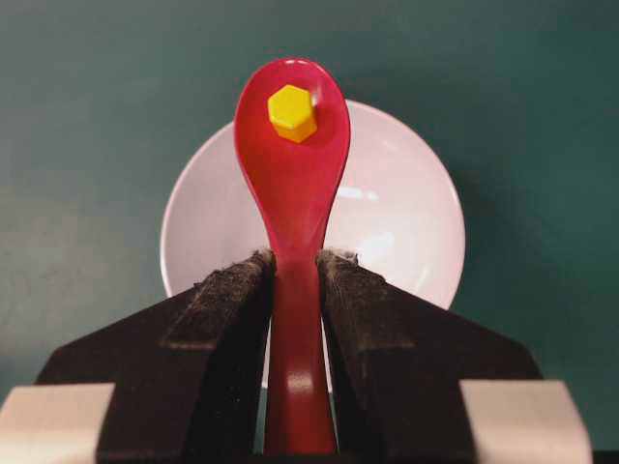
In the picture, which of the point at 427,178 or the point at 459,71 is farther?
the point at 459,71

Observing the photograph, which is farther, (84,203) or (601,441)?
(84,203)

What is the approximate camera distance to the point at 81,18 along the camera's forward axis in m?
0.449

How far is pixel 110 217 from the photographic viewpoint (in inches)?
16.03

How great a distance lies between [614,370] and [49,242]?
0.349m

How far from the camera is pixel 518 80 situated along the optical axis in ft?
1.313

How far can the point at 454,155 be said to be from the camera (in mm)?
392

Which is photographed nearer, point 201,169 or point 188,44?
point 201,169

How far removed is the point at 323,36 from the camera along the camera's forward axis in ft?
1.391

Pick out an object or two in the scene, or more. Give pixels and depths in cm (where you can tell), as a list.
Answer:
- bowl (407,222): 35.8 cm
- block (292,111)
- spoon (294,184)

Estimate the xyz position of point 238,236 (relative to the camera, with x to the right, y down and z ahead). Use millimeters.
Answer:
(-39, -3, 368)

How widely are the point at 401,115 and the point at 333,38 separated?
0.073 m

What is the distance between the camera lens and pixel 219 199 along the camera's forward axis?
1.174 ft

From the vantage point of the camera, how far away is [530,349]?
0.356 metres

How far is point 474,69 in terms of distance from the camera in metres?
0.406

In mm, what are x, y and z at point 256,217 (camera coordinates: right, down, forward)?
(-29, -14, 372)

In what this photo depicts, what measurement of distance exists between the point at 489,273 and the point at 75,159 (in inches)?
10.92

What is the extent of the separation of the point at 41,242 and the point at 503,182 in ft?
0.970
